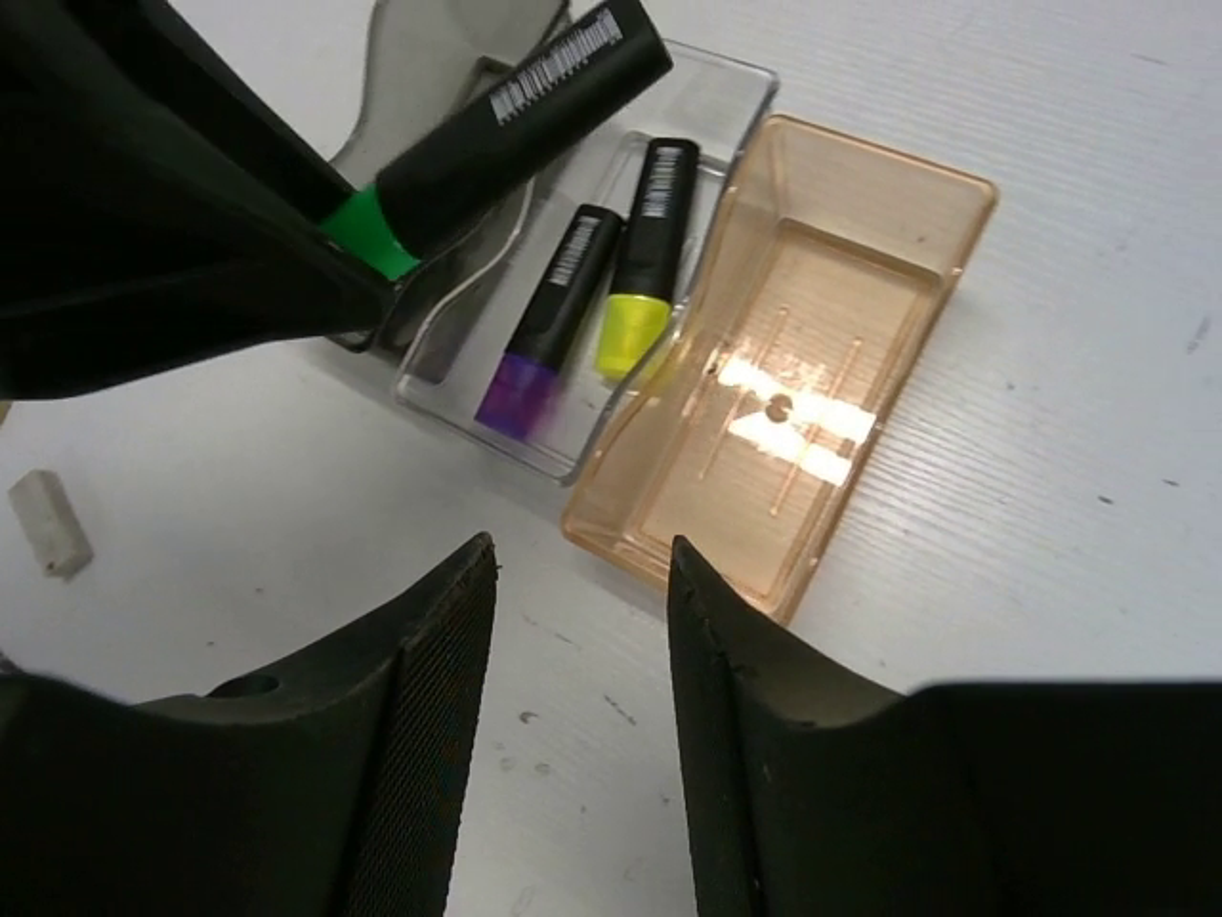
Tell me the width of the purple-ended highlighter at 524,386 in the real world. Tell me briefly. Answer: Maybe 2.3 centimetres.
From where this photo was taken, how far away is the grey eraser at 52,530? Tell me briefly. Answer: 36.8 centimetres.
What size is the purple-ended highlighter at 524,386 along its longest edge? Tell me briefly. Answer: Best guess, 10.3 centimetres.
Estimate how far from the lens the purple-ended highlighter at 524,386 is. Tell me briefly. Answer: Around 30.9 centimetres.
